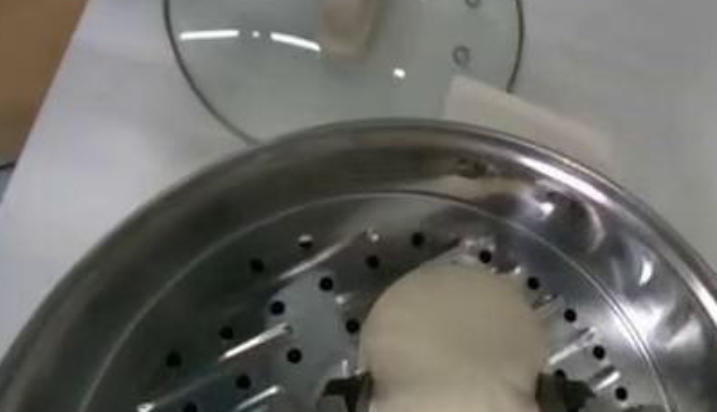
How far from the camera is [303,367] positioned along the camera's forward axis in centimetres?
26.6

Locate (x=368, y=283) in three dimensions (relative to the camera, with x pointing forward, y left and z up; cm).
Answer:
(28.0, -0.5, -3.7)

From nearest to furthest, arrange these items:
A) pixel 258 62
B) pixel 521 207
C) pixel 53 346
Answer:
pixel 53 346 < pixel 521 207 < pixel 258 62

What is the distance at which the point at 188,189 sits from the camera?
0.218 metres

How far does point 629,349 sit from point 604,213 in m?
0.076

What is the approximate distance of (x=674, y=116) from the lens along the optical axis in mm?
497

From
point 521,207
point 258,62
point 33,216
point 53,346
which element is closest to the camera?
point 53,346

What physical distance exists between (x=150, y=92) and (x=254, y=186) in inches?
10.51

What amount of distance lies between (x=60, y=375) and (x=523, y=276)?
19.9 centimetres

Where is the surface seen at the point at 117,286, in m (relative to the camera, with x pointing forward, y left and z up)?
(0.224, 0.086, -0.030)

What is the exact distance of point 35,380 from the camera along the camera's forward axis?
201 millimetres

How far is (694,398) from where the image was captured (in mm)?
233

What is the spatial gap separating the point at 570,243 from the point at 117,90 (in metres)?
0.351

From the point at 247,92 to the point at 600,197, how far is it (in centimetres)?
30.6

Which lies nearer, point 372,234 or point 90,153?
point 372,234

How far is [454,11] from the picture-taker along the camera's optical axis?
0.506 metres

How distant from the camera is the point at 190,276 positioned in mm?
261

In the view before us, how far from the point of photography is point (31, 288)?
1.369 feet

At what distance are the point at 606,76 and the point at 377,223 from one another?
0.320m

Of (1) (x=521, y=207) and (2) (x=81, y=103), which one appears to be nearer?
(1) (x=521, y=207)

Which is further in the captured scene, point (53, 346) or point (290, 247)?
point (290, 247)

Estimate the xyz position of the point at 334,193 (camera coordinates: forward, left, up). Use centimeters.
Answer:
(28.2, 1.0, 0.5)

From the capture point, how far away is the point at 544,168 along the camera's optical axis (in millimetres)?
238
